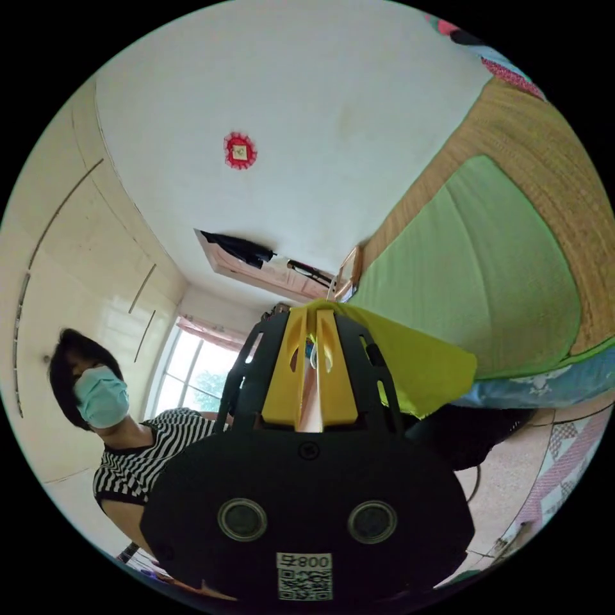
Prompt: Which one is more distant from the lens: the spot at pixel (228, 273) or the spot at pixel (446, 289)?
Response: spot at pixel (228, 273)

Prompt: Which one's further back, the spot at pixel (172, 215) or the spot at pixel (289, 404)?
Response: spot at pixel (172, 215)

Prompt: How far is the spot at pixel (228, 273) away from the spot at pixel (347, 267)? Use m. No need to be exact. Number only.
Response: 1.7

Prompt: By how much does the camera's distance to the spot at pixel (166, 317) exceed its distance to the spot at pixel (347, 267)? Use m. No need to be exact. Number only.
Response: 1.3

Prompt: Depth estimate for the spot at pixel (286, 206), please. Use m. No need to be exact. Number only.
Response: 1.0

